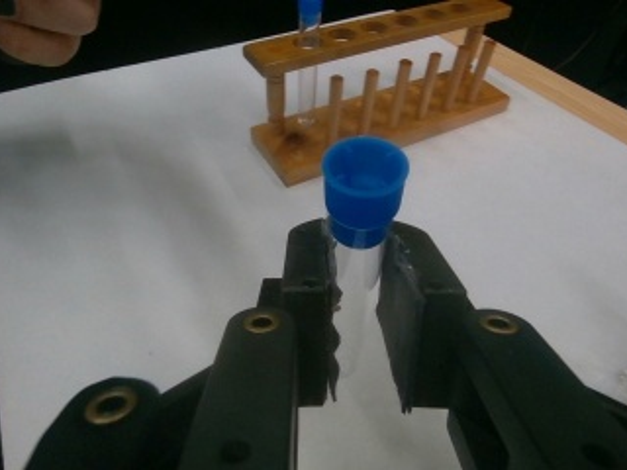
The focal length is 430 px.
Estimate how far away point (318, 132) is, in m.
0.35
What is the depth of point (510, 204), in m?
0.32
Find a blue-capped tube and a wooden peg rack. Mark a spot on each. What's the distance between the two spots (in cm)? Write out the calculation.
Blue-capped tube: pixel (363, 161), depth: about 6.8 cm
Wooden peg rack: pixel (404, 112), depth: about 37.4 cm
Offset across the image: about 12.0 cm
Depth offset = 37.4 - 6.8 = 30.6 cm
Straight-line distance = sqrt(offset across the image^2 + depth offset^2) = sqrt(12.0^2 + 30.6^2) = 32.9 cm
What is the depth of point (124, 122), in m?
0.38
